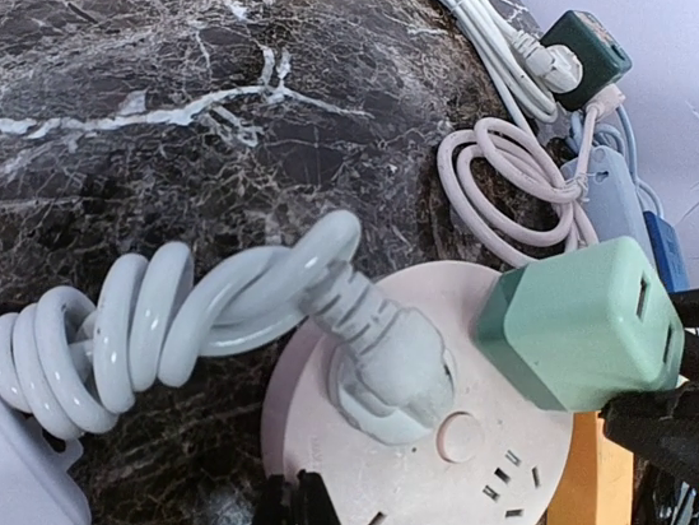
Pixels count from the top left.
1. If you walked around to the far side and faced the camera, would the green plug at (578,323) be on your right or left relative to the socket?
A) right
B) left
B)
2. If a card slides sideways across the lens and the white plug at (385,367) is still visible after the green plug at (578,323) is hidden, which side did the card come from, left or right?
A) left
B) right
B)
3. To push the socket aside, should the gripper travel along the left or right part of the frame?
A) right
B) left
A)
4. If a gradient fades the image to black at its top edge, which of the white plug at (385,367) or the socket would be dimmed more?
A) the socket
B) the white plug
B)
